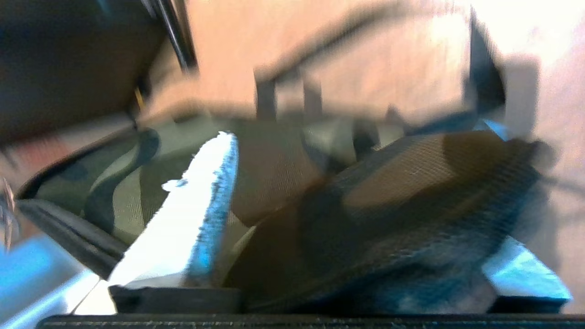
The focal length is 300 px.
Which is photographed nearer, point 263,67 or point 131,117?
point 263,67

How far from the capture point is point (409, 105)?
33.7cm

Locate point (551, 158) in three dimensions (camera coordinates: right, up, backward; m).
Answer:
(0.252, 0.010, -0.287)

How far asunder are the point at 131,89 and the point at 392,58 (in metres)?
0.437

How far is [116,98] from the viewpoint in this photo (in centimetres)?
50.7

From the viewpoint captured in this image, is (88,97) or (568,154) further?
(88,97)

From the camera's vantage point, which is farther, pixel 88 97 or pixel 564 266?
pixel 88 97

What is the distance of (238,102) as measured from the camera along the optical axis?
45.8 centimetres

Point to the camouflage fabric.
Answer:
(127,182)

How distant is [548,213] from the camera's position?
309 mm

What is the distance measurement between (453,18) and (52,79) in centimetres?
47.4

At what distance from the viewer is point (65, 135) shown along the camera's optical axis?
1.637 feet

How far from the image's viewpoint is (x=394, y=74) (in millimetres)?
332

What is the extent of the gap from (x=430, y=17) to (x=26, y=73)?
45.2cm

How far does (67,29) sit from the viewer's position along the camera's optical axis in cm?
33.4

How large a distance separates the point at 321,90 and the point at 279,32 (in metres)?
0.092

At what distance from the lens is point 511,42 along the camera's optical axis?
270 millimetres

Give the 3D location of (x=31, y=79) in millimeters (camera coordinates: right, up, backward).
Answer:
(-316, 108, -352)
